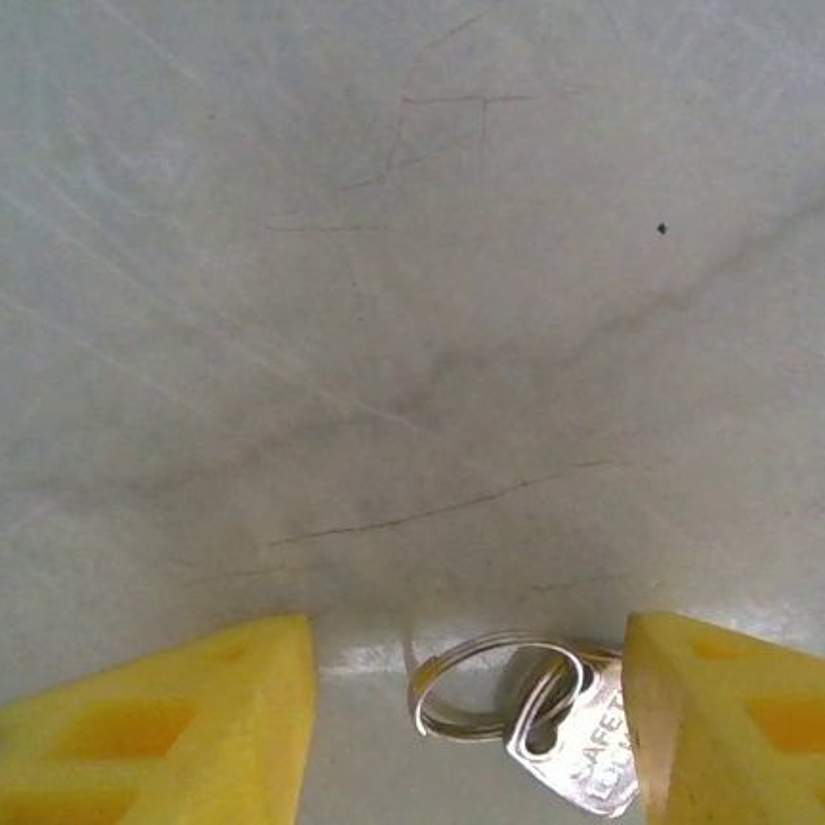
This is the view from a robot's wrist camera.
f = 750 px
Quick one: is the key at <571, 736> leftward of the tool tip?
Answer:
no
